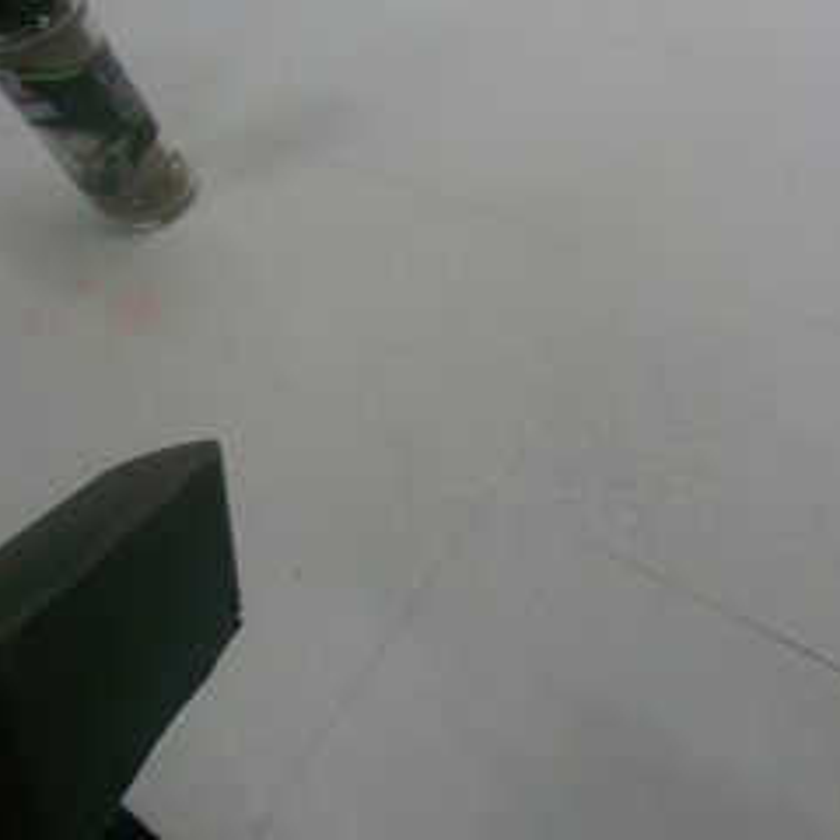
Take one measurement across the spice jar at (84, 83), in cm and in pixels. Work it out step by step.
Actual span ~ 3.8 cm
Endpoints: (32, 129), (117, 56)
Span in pixels = sqrt((117 - 32)**2 + (129 - 56)**2) = 112 px
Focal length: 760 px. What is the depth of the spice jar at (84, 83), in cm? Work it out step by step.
Depth = focal length * actual span / span in pixels = 760 * 3.8 / 112 = 25.8 cm
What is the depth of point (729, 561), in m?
0.189
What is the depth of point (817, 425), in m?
0.207
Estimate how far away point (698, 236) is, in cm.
25.2
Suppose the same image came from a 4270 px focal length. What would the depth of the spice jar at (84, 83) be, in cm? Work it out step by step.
Depth = focal length * actual span / span in pixels = 4270 * 3.8 / 112 = 144.9 cm
